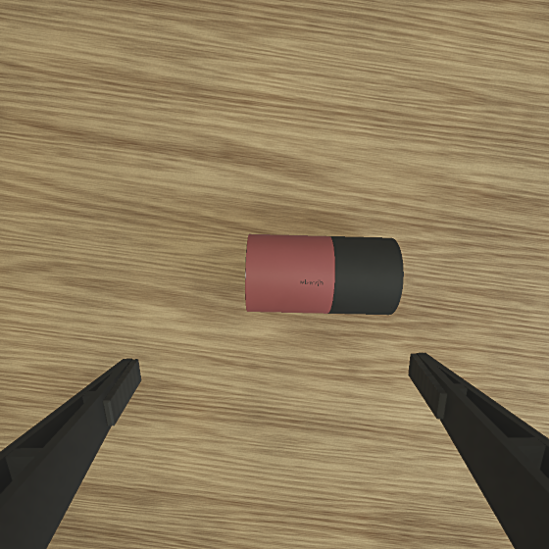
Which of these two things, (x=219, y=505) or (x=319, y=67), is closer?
(x=319, y=67)

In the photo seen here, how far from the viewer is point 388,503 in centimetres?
18.5

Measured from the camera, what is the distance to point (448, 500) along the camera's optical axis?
0.185m

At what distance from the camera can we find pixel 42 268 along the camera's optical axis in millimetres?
167

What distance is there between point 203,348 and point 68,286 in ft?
0.230

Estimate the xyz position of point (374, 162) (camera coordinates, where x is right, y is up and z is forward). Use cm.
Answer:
(4.5, 5.1, 16.3)

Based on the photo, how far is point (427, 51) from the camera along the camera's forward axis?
157 millimetres

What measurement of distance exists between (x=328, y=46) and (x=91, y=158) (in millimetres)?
117

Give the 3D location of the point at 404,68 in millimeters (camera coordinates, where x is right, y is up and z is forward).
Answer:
(58, 91, 158)

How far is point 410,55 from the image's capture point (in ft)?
0.515

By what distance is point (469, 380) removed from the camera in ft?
0.579

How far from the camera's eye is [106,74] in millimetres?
157

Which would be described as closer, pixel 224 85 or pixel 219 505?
pixel 224 85

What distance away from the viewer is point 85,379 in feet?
0.572

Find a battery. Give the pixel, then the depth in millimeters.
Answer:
(323, 274), 136 millimeters

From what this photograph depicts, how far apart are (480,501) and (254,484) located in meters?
0.118

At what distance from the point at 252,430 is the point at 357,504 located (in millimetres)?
68
